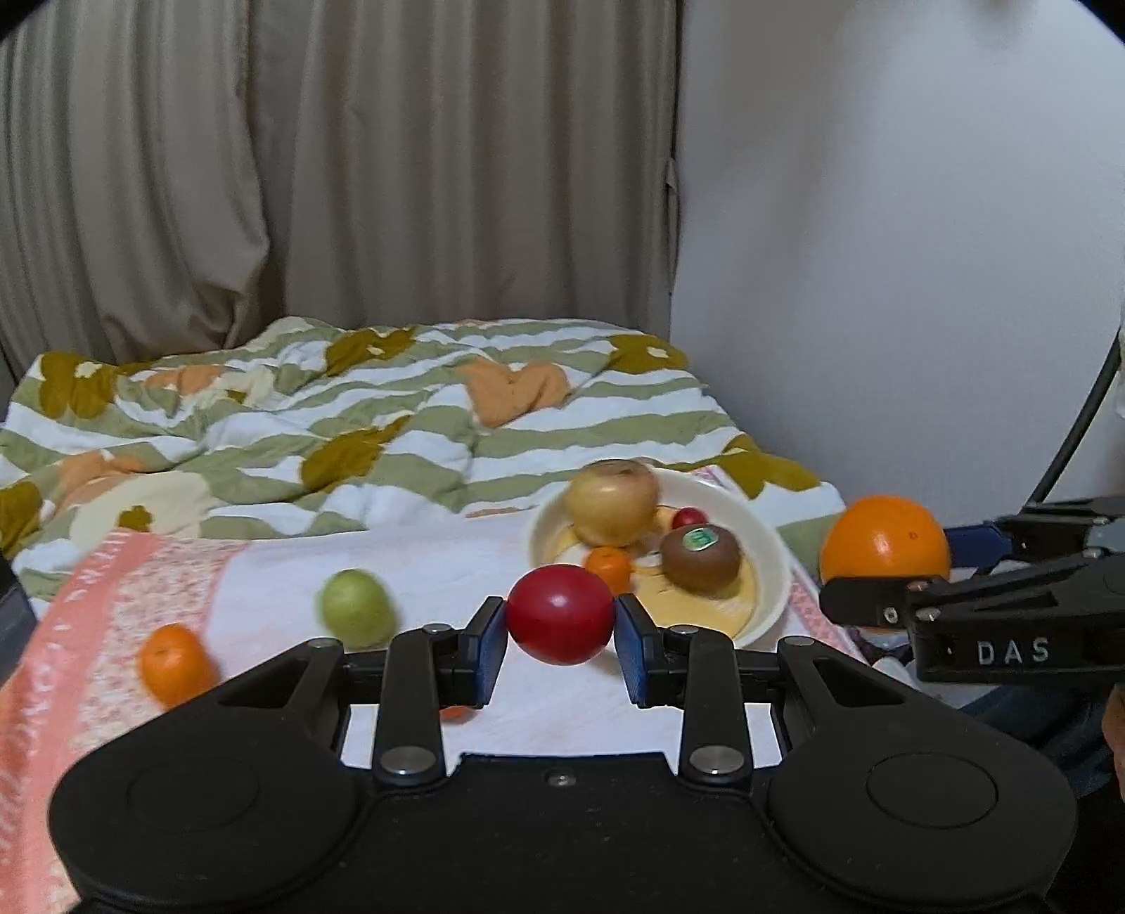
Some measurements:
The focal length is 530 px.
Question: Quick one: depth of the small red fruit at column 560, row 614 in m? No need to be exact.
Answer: The small red fruit at column 560, row 614 sits about 0.14 m away.

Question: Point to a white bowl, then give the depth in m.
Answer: column 767, row 563, 0.39 m

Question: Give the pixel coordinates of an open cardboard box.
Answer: I can't see the open cardboard box here.

